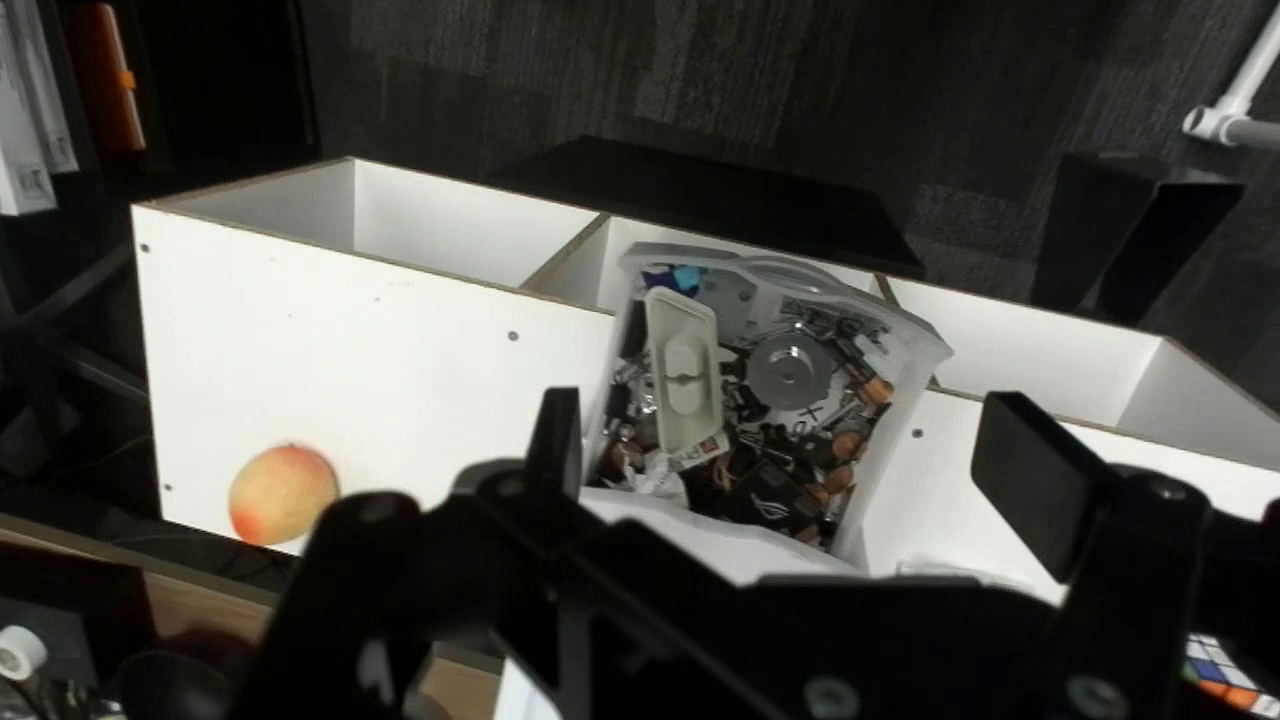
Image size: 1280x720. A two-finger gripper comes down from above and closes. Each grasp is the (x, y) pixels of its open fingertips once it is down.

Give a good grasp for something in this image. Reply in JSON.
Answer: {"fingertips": [[234, 458], [317, 538]]}

